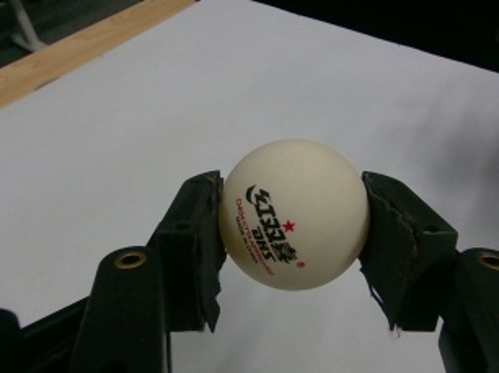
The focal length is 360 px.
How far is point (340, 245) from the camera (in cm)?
7.2
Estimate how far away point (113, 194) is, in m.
0.245
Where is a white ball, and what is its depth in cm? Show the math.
Pixel: (294, 199)
Opposite edges: (293, 140), (293, 289)
Apparent span = 289 - 140 = 149 px
Real span ~ 3.2 cm
Depth = focal length * real span / apparent span = 360 * 3.2 / 149 = 7.7 cm
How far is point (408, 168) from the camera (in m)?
0.271
